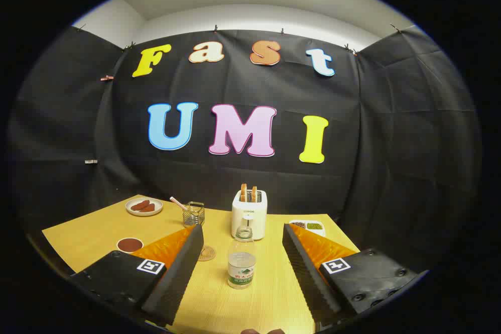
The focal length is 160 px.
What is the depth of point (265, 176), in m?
0.856
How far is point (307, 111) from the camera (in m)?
0.845
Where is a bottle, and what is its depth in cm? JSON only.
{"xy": [242, 259], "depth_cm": 24.5}
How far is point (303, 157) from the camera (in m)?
0.854
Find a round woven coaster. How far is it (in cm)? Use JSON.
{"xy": [208, 252], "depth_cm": 42.8}
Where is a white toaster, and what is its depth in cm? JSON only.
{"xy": [248, 211], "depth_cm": 51.1}
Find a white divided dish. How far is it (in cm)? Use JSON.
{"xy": [306, 221], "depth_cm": 64.5}
